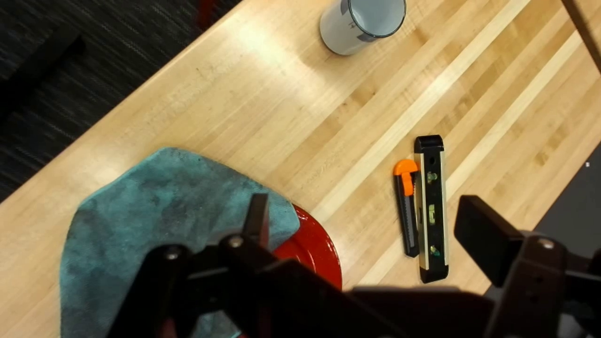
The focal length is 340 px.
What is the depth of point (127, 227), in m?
0.390
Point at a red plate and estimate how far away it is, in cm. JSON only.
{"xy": [307, 247], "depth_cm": 45.7}
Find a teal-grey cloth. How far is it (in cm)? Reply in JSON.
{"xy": [176, 201], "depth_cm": 40.0}
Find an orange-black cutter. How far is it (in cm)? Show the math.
Position in the image: (405, 168)
Edges: (405, 159), (407, 255)
Span in the image = √((407 − 405)² + (255 − 159)²) = 96 px
Actual span ≈ 14.4 cm
Distance = focal length × actual span / span in the image = 340 × 14.4 / 96 = 51.0 cm
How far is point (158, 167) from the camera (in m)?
0.395
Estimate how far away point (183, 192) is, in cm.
40.2
